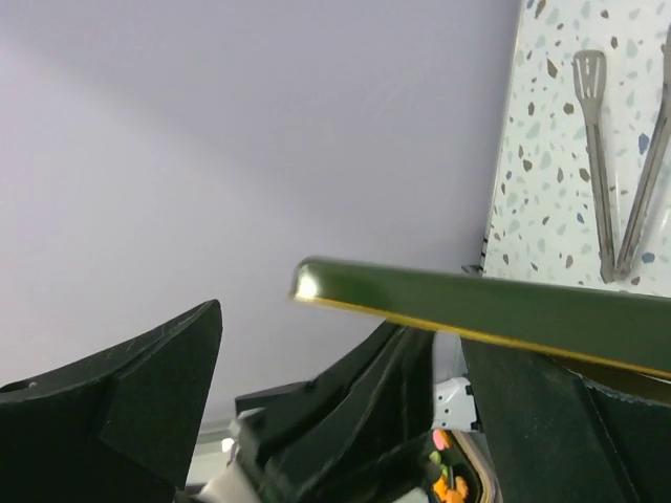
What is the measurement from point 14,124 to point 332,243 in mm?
494

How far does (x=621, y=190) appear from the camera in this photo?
1.549 ft

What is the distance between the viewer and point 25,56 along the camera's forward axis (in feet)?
1.726

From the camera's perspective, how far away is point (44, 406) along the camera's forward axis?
6.1 centimetres

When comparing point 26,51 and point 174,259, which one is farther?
point 174,259

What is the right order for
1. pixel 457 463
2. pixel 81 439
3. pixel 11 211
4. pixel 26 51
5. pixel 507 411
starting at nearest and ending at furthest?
pixel 81 439 < pixel 507 411 < pixel 26 51 < pixel 11 211 < pixel 457 463

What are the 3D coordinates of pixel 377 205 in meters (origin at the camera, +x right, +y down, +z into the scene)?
(0.061, -0.093, 0.737)

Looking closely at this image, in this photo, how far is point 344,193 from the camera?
0.712 meters

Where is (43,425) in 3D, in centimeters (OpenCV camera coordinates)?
(-4.5, 2.5, 6.1)

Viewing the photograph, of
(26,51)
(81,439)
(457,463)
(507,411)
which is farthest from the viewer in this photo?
(457,463)

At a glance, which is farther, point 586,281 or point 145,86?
point 145,86

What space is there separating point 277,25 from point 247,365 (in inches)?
23.31

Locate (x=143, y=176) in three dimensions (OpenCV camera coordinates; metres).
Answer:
(-0.304, -0.123, 0.620)

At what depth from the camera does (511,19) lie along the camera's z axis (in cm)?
64.2

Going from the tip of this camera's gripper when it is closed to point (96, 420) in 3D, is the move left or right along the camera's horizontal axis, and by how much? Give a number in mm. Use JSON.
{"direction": "left", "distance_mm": 43}

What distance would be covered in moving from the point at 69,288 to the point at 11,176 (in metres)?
0.187

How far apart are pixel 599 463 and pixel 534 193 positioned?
2.016 ft

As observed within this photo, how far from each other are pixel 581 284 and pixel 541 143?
0.686 feet

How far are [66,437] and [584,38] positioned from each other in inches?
24.72

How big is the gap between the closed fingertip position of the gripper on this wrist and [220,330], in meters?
0.044

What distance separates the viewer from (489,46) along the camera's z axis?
2.194 ft

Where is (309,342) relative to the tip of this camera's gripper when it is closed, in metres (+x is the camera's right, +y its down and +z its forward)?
(-0.066, 0.149, 0.669)

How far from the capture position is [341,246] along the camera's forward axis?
75.2 cm

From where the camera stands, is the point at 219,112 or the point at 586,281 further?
the point at 219,112

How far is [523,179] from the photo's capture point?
25.14 inches

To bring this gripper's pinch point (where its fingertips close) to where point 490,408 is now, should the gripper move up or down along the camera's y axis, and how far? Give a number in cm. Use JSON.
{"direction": "down", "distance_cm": 2.5}

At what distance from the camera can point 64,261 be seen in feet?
2.104
